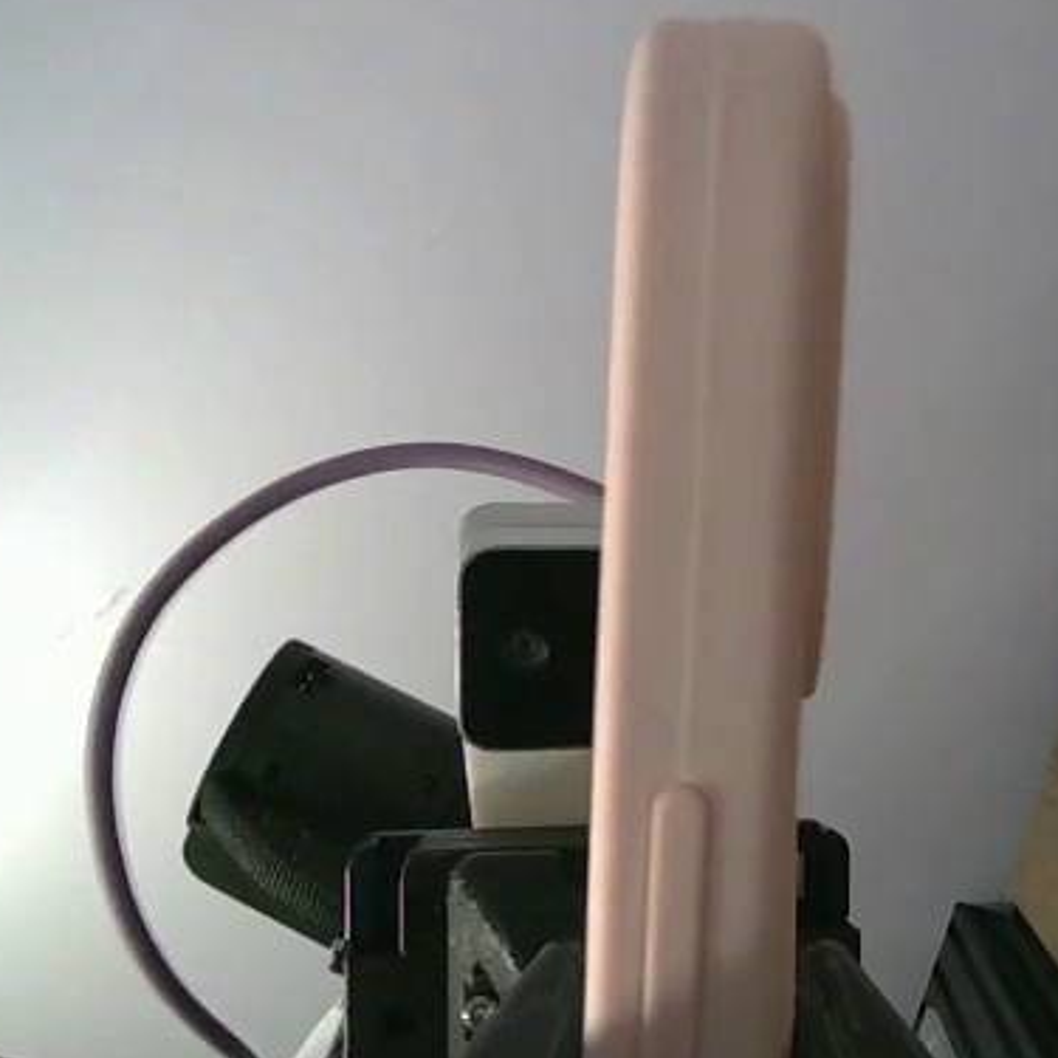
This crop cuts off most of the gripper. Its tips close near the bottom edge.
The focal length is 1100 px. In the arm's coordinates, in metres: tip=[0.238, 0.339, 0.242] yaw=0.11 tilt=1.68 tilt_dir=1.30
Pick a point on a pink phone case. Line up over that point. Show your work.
Pink phone case: pixel (732, 187)
Where the gripper would land: right of the picture
Gap right in the picture ≈ 0.061 m (measured in the arm's xy plane; from this camera angle, the point appears left of the landing spot)
Gap up in the picture ≈ -0.021 m
Picture right, in the arm's axes = (cos(yaw), sin(yaw)) = (cos(0.11), sin(0.11)) = (0.994, 0.110)
Picture up, in the arm's axes = (-sin(yaw), cos(yaw)) = (-0.110, 0.994)
Move = gap right · picture right + gap up · picture up = 0.061 · (0.994, 0.110) + (-0.021) · (-0.110, 0.994) = (0.063, -0.014) m
Goal = tip + move = (0.238, 0.339) + (0.063, -0.014) = (0.301, 0.325) m
Length of the move = √(0.063² + (-0.014)²) = 0.065 m
Already lined up (within 0.02 m)? 0.065 ≥ 0.02, so no
